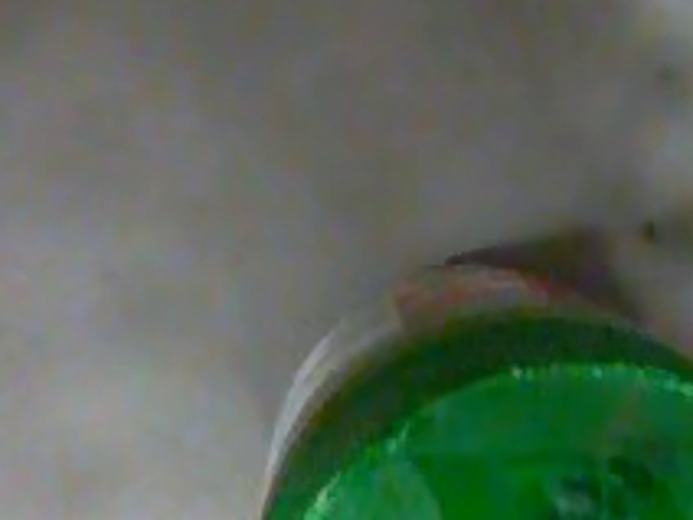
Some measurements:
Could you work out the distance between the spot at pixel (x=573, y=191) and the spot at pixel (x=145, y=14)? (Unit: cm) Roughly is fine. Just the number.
8
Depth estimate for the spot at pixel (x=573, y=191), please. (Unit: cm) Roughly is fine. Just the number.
18
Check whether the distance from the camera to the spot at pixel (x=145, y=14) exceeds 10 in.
no
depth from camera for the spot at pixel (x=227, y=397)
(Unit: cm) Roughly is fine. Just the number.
19
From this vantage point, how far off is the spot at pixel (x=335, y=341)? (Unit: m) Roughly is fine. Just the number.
0.17
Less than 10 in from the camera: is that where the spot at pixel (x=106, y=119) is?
yes
